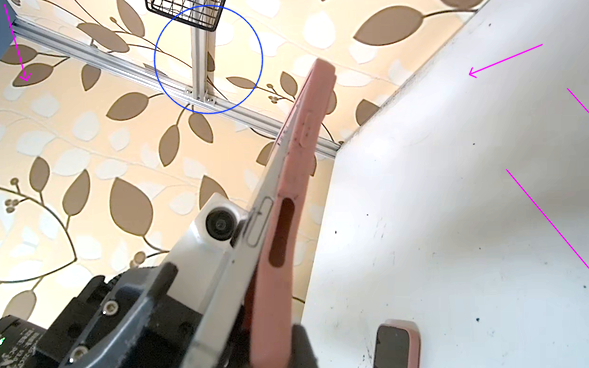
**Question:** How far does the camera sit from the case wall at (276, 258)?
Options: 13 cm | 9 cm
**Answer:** 9 cm

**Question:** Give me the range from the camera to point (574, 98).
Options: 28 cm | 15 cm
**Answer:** 28 cm

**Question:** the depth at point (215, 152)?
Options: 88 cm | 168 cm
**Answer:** 88 cm

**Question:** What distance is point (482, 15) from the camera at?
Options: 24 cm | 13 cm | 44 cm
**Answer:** 44 cm

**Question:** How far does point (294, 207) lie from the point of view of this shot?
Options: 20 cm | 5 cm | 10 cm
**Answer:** 10 cm

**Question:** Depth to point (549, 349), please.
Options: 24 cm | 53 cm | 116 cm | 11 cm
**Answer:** 24 cm

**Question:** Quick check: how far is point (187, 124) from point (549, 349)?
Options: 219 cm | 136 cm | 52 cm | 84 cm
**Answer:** 84 cm

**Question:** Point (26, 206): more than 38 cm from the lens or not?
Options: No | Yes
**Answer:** Yes

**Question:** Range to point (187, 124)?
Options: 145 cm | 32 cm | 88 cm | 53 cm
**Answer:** 88 cm

